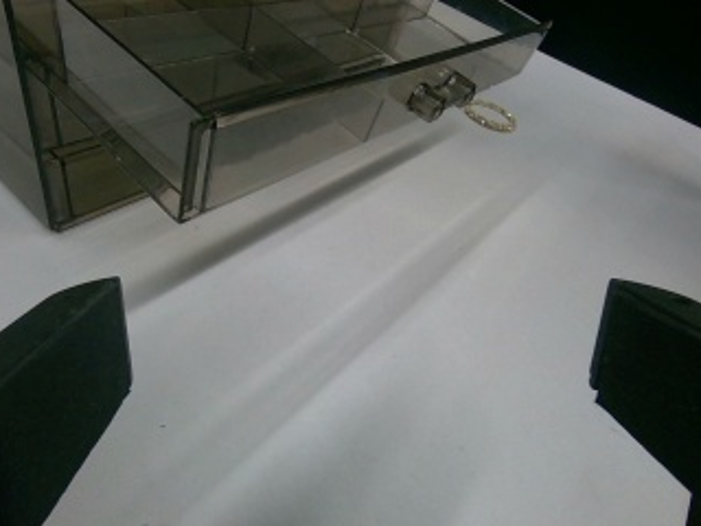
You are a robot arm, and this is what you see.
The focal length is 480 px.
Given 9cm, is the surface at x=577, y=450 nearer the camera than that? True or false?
false
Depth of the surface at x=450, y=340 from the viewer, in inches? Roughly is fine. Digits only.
8
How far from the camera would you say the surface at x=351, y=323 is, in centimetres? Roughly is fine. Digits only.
20
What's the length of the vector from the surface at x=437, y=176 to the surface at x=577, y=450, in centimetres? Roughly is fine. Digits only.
17
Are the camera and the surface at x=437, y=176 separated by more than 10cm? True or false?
true
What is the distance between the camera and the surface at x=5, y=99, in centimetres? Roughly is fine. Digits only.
16
